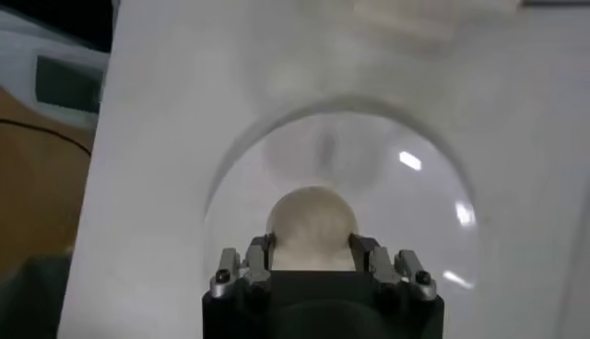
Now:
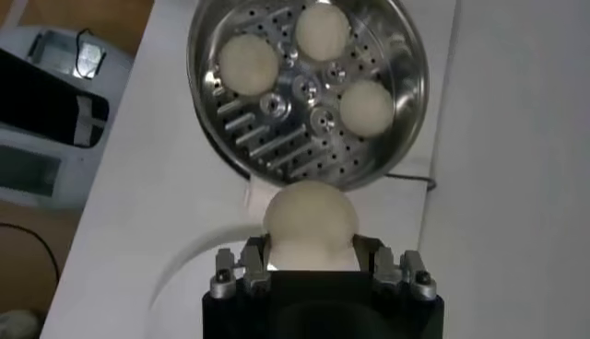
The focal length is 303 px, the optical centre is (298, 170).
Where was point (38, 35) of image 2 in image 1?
out of view
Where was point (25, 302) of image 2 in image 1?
hidden
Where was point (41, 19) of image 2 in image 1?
out of view
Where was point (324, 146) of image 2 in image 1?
out of view
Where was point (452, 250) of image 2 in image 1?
out of view
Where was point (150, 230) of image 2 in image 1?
[202, 104]
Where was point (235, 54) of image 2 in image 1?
out of view
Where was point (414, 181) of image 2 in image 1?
out of view
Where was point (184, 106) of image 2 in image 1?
out of view
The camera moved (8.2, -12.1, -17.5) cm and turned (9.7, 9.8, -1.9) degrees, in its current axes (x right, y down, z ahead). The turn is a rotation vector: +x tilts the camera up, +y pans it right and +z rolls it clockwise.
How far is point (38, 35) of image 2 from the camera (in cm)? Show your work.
In image 1: out of view, so can't triangulate
Estimated depth ≈ 97.0 cm
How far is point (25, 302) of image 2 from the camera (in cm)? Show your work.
In image 1: hidden, so can't triangulate
Estimated depth ≈ 105.9 cm
